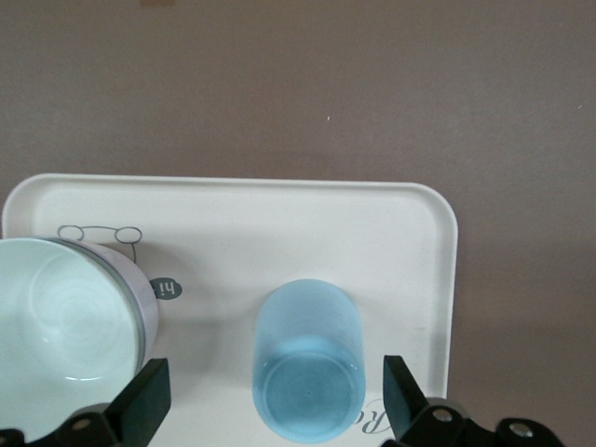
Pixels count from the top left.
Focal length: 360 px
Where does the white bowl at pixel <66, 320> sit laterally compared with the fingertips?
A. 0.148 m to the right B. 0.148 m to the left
B.
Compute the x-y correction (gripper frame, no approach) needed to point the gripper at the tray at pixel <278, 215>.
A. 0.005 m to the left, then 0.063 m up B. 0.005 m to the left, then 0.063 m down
A.
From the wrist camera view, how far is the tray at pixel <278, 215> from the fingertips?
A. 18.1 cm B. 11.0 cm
B.
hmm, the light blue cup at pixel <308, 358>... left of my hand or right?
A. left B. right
B.
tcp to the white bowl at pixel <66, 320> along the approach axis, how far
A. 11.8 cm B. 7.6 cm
B.
